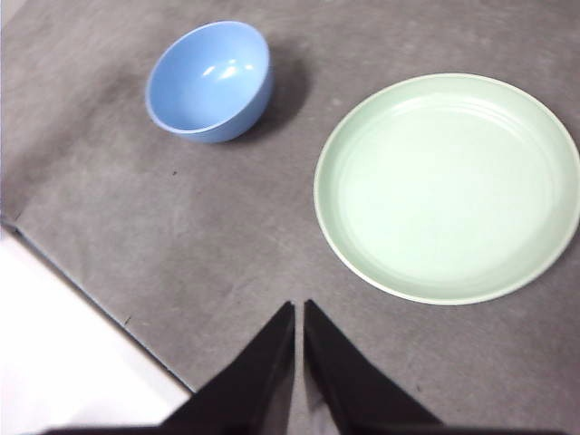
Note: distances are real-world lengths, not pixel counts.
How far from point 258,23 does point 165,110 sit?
0.17m

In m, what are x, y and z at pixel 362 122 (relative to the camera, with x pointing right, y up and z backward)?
(0.061, 0.087, -0.378)

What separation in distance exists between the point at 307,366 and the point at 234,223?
296 millimetres

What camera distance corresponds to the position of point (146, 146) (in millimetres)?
474

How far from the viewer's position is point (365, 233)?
1.145 ft

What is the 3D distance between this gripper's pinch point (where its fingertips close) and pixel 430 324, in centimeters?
21.9

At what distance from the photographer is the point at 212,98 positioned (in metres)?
0.46

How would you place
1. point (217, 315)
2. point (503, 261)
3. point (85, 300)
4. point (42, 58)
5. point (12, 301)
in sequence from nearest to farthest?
point (503, 261) → point (217, 315) → point (85, 300) → point (12, 301) → point (42, 58)

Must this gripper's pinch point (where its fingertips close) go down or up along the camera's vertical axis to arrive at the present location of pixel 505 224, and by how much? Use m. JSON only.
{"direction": "up", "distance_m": 0.023}

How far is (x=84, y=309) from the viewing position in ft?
1.35

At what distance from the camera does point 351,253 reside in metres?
0.34

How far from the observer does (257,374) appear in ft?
0.27

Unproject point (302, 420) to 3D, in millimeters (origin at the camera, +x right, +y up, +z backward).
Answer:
(4, -155, -313)

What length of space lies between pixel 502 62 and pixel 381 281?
234 millimetres

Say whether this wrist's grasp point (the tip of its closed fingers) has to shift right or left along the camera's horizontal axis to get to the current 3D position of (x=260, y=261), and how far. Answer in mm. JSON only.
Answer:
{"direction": "left", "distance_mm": 35}

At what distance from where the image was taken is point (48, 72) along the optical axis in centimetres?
58.6

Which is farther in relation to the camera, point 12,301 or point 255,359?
point 12,301

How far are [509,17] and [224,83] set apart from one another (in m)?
0.30

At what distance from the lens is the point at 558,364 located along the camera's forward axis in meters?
0.28

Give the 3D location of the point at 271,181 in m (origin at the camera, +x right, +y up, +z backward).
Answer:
(-0.026, 0.034, -0.403)

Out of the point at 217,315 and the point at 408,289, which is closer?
the point at 408,289

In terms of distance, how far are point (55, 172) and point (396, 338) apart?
1.447 ft

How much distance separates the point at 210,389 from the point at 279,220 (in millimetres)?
308

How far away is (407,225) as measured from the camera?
1.119 feet

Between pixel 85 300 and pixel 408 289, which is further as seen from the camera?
pixel 85 300

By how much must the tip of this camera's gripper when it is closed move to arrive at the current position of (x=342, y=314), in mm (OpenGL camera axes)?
(36, -51, -211)

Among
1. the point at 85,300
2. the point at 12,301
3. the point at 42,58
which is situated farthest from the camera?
the point at 42,58
